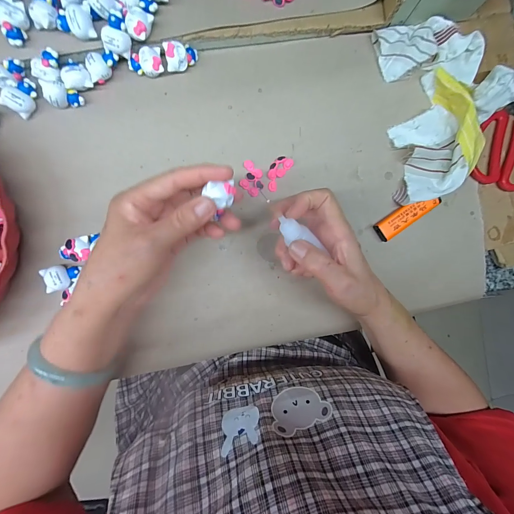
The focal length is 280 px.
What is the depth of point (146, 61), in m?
0.280
